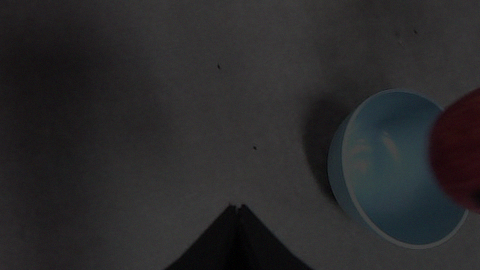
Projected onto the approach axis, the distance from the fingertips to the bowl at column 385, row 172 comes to 23 centimeters.
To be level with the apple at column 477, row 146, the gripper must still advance 9 centimeters.
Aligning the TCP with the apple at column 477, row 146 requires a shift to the right.
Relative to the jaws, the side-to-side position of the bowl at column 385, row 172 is 13 centimeters to the right.
